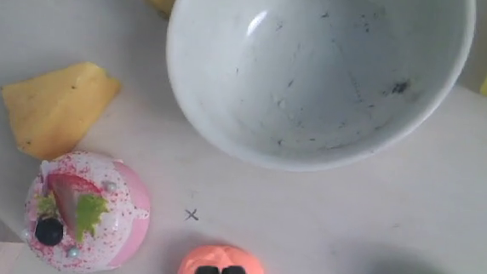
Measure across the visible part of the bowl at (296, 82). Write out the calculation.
Actual size ≈ 11.6 cm
Opposite edges: (170, 82), (454, 82)
Size in pixels = 454 - 170 = 284 px
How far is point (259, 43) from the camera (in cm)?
23.2
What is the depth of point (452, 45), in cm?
16.0
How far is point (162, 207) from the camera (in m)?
0.245
